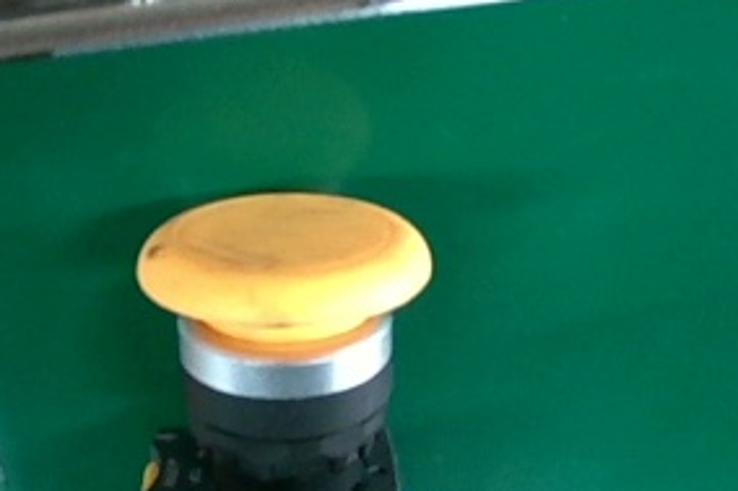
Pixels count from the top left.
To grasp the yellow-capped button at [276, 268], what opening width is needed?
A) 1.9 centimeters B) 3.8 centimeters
B

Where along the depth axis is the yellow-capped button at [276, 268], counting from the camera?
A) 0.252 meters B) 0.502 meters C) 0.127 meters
C

